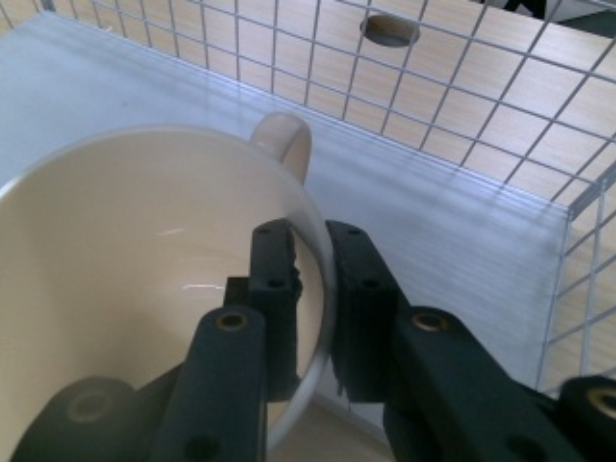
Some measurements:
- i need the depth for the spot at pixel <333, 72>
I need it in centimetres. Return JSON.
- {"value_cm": 30.8}
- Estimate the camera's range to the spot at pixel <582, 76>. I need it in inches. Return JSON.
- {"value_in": 13.2}
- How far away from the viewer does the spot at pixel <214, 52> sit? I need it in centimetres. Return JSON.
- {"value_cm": 30.9}
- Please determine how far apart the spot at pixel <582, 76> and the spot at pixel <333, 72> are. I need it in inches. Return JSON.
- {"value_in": 7.5}
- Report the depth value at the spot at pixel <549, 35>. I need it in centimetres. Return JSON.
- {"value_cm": 36.9}
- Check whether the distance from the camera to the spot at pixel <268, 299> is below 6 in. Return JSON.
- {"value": true}
